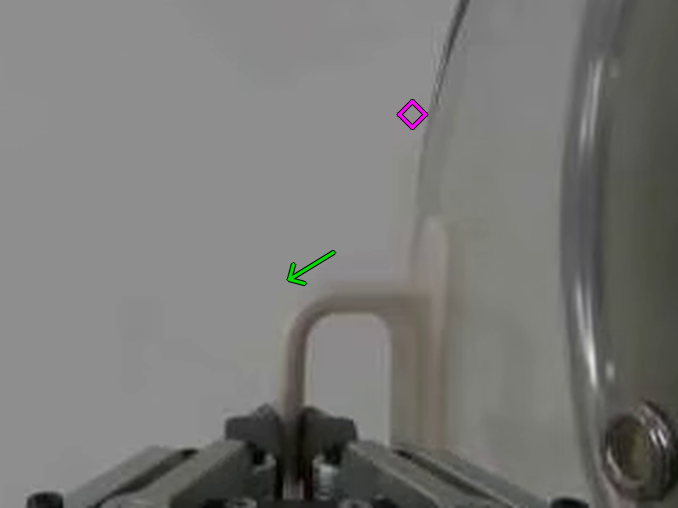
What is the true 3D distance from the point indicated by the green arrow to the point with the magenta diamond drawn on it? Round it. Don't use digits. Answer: fourteen centimetres
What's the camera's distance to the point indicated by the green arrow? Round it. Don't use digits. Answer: fifty-five centimetres
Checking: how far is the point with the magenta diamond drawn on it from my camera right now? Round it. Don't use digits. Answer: fifty-six centimetres
